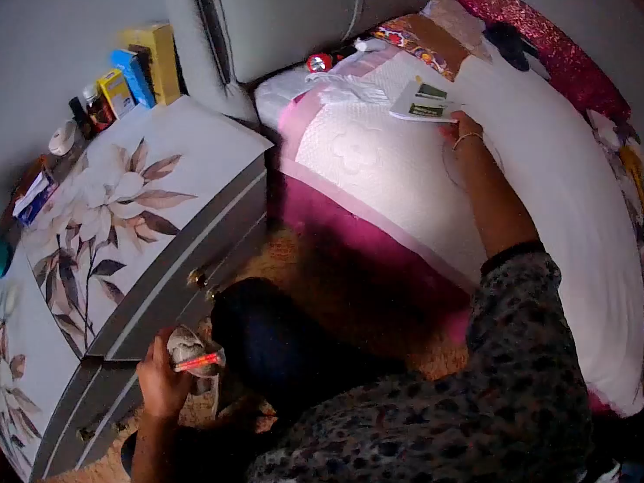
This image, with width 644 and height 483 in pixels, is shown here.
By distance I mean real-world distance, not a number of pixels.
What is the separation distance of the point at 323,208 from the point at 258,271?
358 mm

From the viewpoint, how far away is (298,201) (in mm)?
707

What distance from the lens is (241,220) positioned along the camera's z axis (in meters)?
0.563

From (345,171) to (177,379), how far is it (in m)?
0.462

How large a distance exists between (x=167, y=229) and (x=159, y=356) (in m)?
0.187

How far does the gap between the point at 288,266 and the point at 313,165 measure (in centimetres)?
40.9

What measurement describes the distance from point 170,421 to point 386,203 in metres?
0.541

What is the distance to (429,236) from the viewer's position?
51.4 cm

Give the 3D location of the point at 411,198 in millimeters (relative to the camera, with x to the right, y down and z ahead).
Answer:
(171, -80, 489)

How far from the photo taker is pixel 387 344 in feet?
2.217

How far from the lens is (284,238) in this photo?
2.921ft

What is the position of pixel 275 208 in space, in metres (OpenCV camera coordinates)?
(-0.150, -0.106, 0.860)

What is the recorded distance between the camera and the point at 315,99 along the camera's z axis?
0.477 meters

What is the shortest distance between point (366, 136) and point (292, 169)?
0.183 meters

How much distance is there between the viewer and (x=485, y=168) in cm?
37.7

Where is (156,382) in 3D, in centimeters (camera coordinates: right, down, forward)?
(-22.2, 19.2, 27.6)

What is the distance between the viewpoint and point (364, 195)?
0.525 m

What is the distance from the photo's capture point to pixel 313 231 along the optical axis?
768 mm
